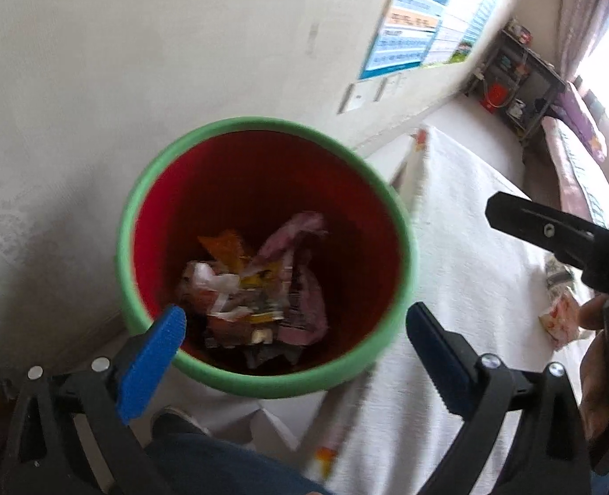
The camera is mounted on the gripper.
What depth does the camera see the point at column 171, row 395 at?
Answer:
49.7 cm
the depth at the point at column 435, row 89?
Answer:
104.1 cm
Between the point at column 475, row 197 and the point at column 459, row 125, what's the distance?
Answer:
144.1 cm
